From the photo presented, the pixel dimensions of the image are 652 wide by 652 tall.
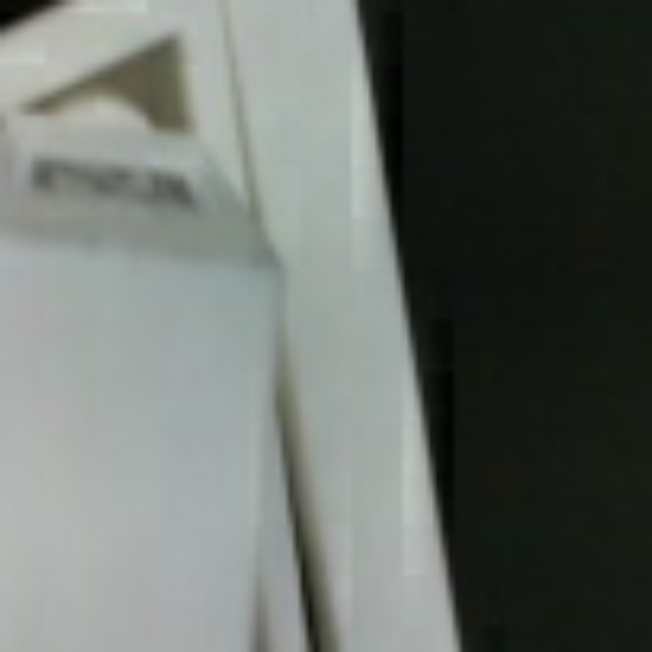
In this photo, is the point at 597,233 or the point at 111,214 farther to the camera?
the point at 597,233

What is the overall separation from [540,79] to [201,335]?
0.401 ft

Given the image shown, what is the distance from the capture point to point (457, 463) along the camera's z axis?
8.38 inches

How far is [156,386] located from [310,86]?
0.226ft

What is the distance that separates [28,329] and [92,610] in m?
0.02

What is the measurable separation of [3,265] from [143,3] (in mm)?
66

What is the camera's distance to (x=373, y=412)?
0.17 m

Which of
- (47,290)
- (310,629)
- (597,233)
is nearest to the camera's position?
(47,290)

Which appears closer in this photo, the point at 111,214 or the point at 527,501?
the point at 111,214

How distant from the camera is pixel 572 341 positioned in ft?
0.71

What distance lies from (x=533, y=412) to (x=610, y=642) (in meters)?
0.04

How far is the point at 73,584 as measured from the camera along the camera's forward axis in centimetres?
10.2

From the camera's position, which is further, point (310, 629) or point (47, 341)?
point (310, 629)

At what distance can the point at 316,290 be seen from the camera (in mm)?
169

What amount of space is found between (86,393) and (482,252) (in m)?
0.12

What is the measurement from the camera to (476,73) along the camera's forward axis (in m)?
0.20

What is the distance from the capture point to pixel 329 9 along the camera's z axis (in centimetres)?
16.3

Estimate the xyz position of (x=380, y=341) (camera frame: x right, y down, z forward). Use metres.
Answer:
(0.009, 0.001, 0.174)

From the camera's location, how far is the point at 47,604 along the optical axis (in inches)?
4.01

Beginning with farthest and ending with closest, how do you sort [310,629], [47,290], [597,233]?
1. [597,233]
2. [310,629]
3. [47,290]

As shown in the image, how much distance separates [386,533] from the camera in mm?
179

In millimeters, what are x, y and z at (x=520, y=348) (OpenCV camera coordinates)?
(40, 2, 214)

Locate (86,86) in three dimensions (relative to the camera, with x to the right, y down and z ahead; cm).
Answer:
(-3.9, -2.2, 16.1)
